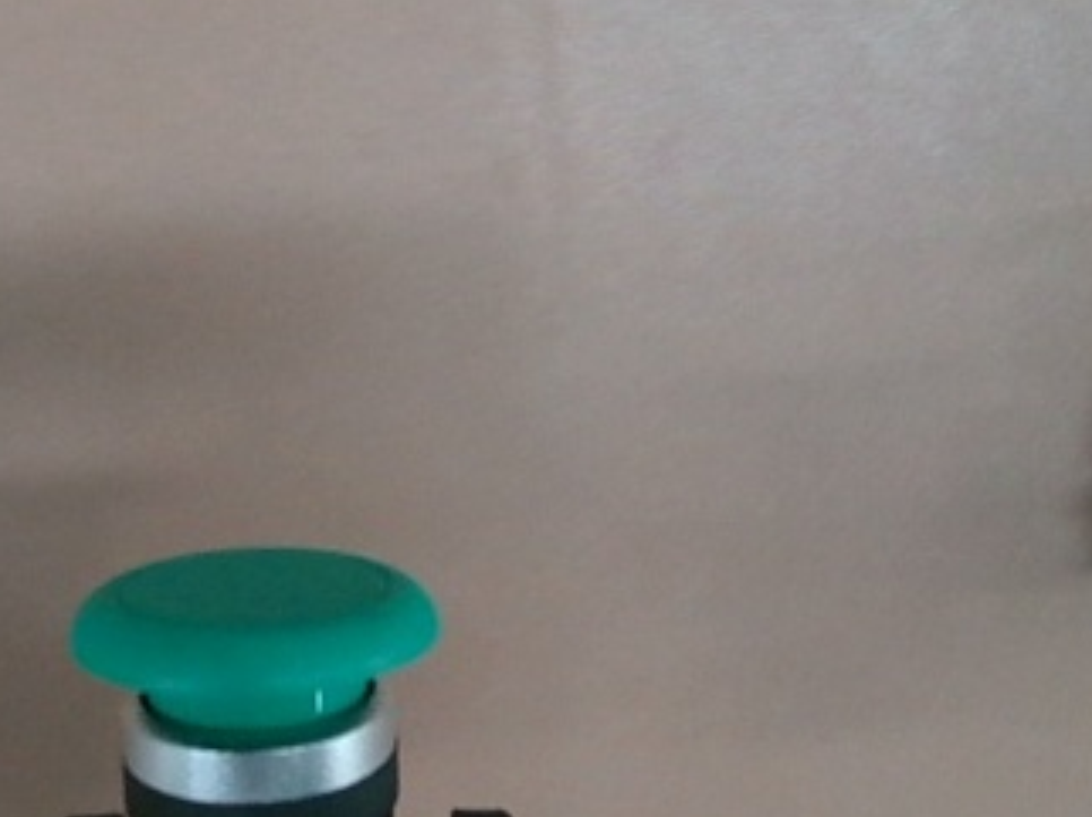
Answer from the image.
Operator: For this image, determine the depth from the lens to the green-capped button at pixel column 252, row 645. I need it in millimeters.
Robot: Roughly 131 millimeters.
